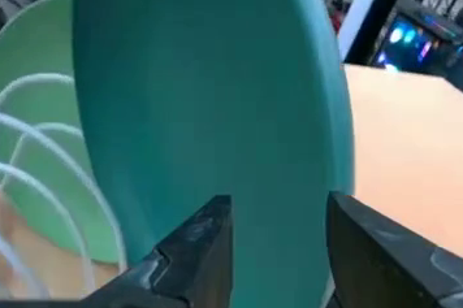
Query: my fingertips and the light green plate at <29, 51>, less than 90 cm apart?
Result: Yes
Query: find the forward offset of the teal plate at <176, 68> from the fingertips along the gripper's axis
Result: Roughly 12.3 cm ahead of the tips.
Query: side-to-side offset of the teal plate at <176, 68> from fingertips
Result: Around 4.0 cm to the left.
